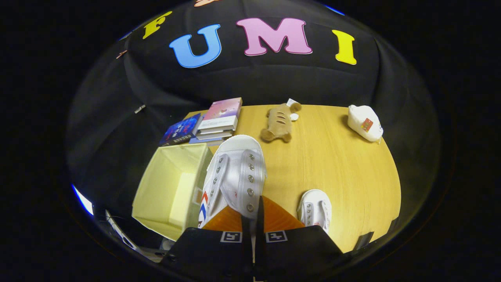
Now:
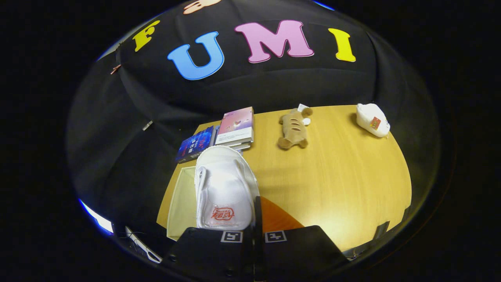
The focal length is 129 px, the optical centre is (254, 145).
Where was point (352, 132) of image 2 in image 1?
[341, 132]
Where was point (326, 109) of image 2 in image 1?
[317, 107]
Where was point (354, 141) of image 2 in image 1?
[342, 141]
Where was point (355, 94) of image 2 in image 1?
[351, 98]
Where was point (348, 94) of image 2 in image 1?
[343, 95]
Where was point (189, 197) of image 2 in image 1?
[162, 179]
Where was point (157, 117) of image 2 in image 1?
[150, 101]
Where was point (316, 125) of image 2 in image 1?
[304, 121]
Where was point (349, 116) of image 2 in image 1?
[340, 117]
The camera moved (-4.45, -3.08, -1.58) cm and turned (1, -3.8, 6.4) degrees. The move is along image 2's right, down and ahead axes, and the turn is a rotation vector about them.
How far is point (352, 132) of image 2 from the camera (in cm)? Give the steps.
In image 1: (341, 132)
Lens distortion: too large to triangulate
Depth ~ 44.6 cm
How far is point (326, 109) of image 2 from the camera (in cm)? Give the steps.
In image 1: (317, 107)
Lens distortion: too large to triangulate
Depth ~ 60.0 cm
